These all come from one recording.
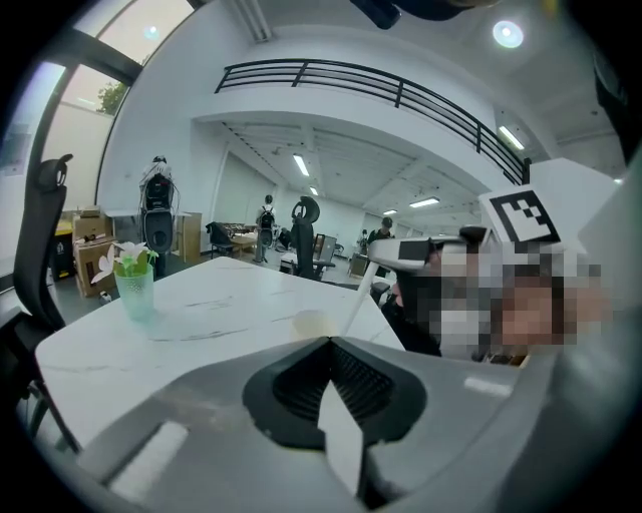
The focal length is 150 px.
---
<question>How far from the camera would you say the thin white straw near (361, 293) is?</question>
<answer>0.19 meters.</answer>
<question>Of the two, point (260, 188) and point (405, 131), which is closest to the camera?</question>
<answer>Point (405, 131).</answer>
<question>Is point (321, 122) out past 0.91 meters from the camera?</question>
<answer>Yes.</answer>
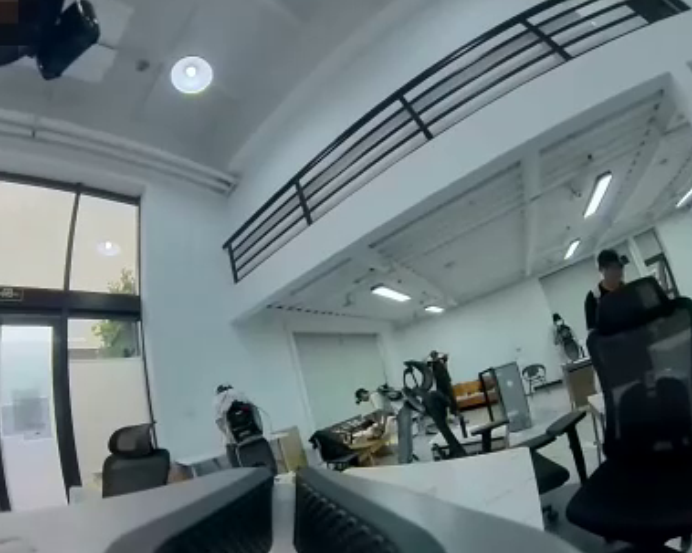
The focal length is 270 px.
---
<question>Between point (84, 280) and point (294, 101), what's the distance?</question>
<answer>3.64 meters.</answer>
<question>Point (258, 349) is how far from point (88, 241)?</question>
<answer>2.81 meters.</answer>
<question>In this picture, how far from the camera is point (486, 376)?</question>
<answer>4.66 meters.</answer>
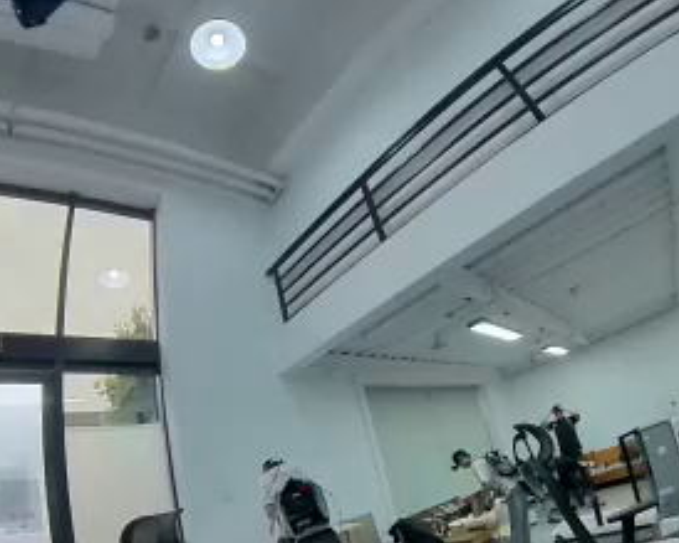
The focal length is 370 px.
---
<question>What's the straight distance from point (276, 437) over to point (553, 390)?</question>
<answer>4.79 meters.</answer>
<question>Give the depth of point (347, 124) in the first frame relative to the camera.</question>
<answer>1.52 meters.</answer>
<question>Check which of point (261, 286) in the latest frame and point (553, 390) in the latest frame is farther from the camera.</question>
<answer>Point (553, 390) in the latest frame.</answer>
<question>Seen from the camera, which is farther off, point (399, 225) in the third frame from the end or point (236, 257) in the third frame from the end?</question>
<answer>Point (399, 225) in the third frame from the end.</answer>
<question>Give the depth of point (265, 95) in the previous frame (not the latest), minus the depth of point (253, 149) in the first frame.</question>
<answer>0.53 meters.</answer>
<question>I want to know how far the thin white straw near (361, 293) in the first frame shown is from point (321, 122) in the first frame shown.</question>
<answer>2.32 meters.</answer>
